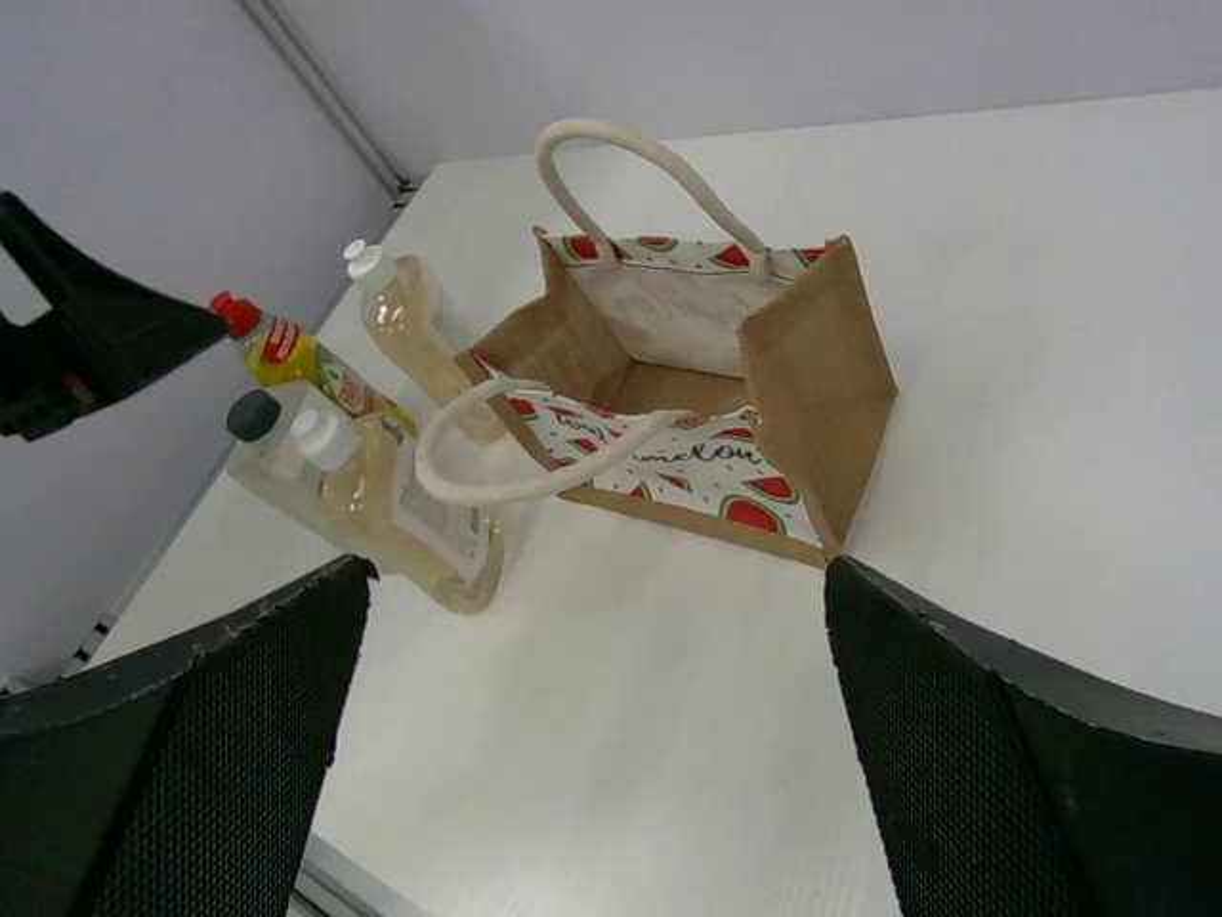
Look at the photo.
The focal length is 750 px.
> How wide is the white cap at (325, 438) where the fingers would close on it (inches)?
1.5 inches
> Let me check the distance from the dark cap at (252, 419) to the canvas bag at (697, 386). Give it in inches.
12.2 inches
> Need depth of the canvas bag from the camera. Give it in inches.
22.3 inches
